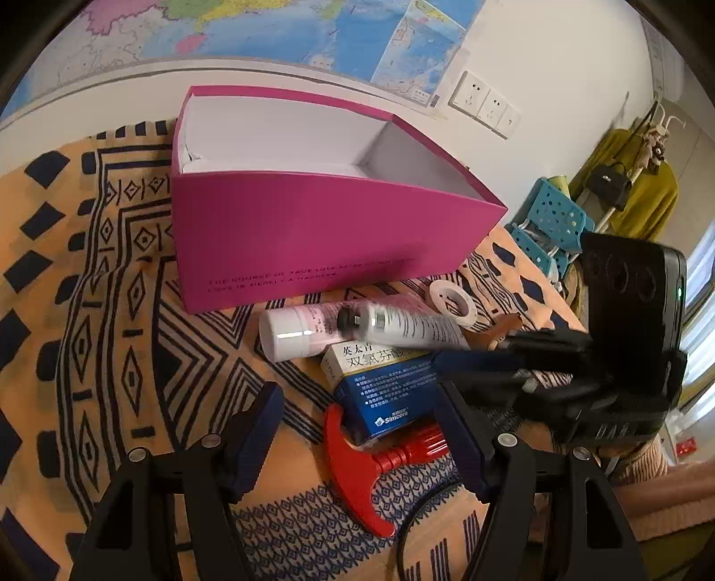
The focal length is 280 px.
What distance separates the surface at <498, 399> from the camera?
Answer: I'd estimate 11.7 centimeters.
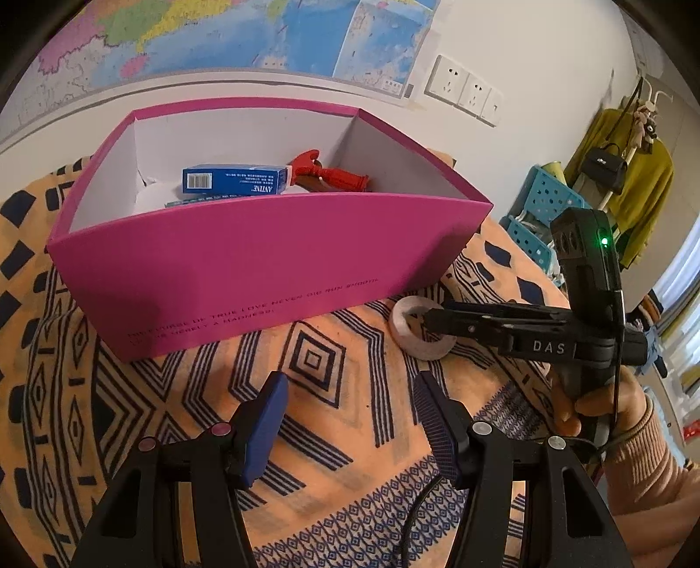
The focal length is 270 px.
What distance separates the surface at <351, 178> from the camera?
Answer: I'd estimate 30.5 centimeters.
